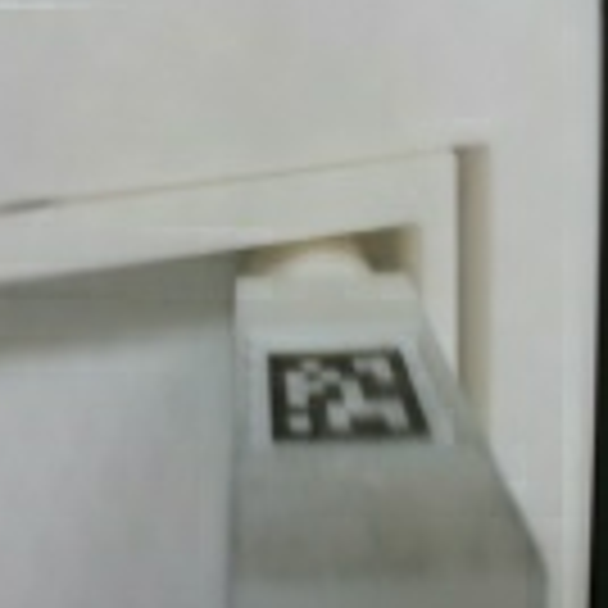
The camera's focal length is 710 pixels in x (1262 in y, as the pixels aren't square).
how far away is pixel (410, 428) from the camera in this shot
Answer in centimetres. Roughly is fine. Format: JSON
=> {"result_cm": 8}
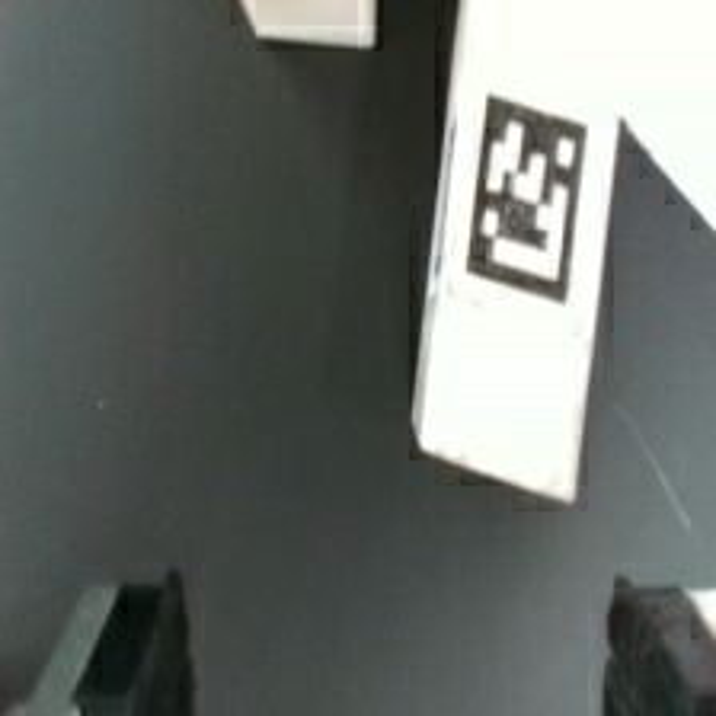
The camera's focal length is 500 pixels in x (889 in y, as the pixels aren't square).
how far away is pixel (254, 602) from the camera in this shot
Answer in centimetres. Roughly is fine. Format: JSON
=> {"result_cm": 13}
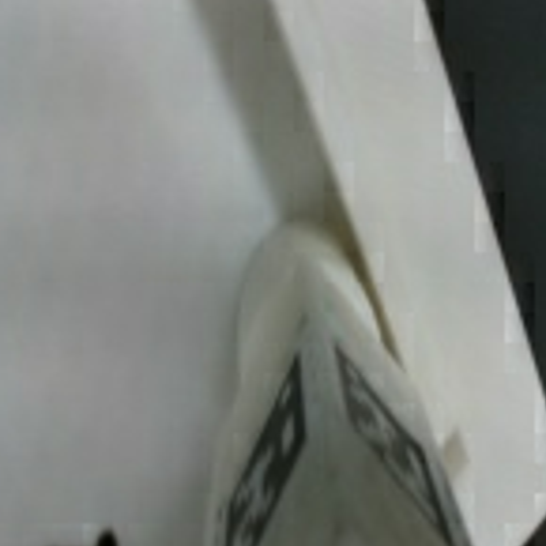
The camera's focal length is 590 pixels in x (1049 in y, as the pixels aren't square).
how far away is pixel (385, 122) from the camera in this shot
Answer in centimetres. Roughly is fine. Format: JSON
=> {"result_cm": 13}
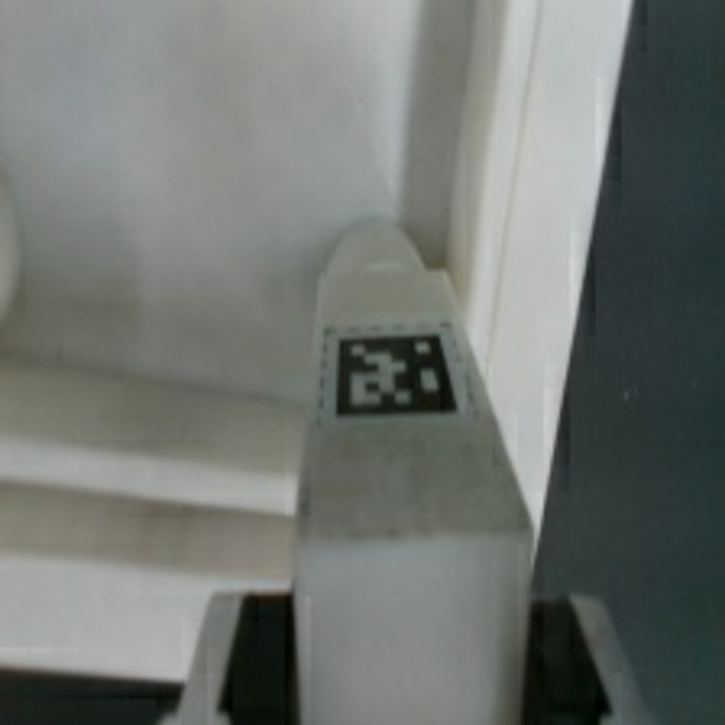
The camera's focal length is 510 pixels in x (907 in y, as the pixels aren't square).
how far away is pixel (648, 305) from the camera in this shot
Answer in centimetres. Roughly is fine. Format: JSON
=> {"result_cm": 16}
